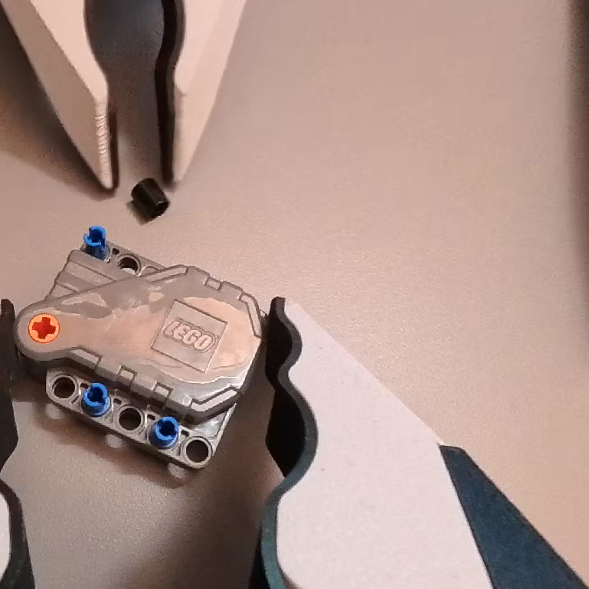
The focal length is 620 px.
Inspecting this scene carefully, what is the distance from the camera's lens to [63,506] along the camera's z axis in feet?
0.422

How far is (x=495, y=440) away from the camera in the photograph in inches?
6.45

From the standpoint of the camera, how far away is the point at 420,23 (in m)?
0.209

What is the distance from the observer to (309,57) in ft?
0.640

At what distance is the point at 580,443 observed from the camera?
17.0 centimetres

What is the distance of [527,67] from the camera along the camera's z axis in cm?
21.2
